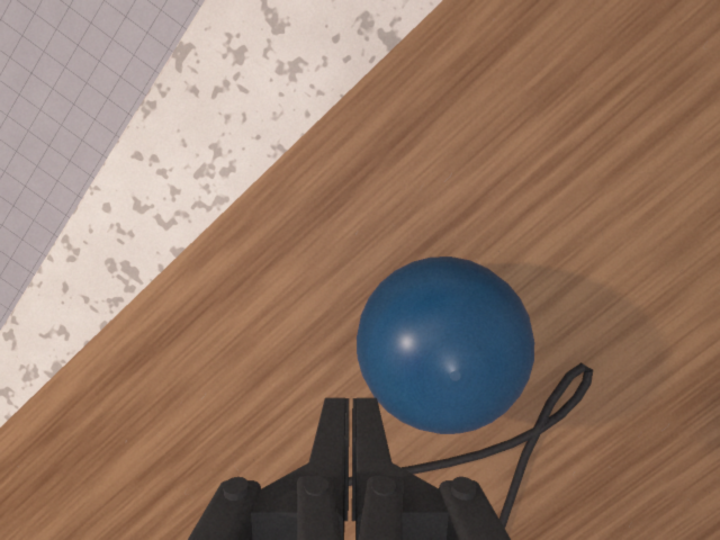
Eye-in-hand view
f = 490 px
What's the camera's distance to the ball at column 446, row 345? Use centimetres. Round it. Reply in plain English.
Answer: The ball at column 446, row 345 sits about 17 centimetres away.
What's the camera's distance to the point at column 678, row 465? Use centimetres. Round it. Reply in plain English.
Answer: 25 centimetres, roughly.
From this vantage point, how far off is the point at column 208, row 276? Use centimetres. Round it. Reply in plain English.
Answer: Maybe 25 centimetres.
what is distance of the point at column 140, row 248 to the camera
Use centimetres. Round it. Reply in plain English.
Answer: I'd say 25 centimetres.
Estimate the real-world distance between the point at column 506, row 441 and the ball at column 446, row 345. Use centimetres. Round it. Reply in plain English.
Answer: They're about 11 centimetres apart.
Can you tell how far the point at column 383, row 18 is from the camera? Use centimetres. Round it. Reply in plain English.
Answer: It's roughly 23 centimetres from the lens.
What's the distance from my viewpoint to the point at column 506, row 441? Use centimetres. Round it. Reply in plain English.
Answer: 25 centimetres, roughly.
